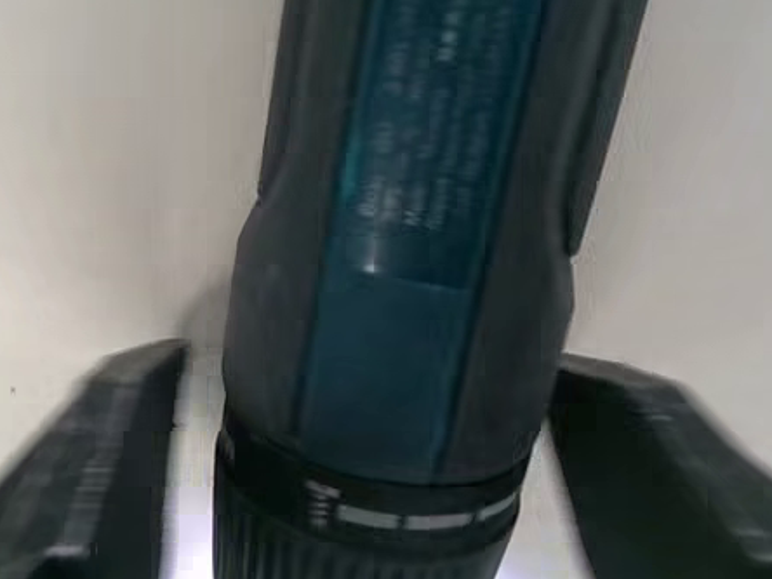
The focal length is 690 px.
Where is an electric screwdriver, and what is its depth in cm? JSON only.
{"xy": [463, 9], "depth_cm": 5.8}
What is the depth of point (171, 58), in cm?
8.4
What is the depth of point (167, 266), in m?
0.095
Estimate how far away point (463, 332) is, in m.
0.067
